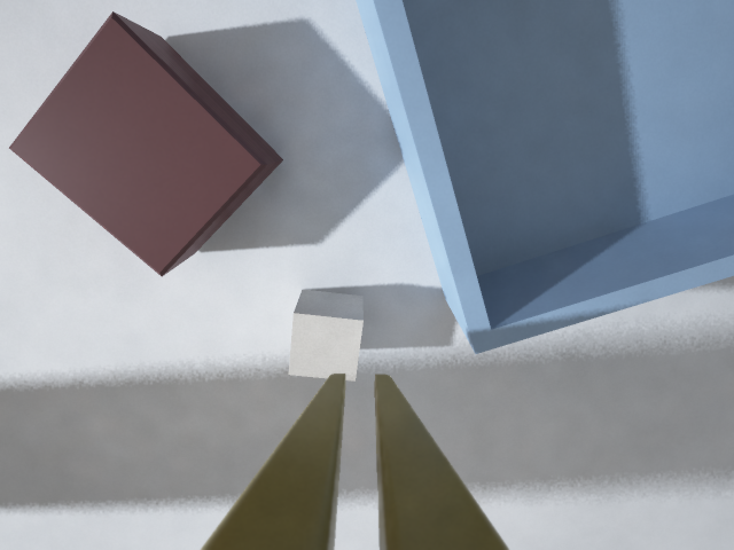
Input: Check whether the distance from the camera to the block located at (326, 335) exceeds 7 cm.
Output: Yes
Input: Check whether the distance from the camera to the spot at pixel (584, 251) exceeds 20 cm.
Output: No
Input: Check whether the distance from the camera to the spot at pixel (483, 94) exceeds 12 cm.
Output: Yes
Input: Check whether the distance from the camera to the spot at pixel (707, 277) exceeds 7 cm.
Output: Yes
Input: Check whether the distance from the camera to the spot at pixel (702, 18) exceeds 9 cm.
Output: Yes
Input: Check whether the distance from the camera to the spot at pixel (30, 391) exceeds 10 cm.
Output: Yes
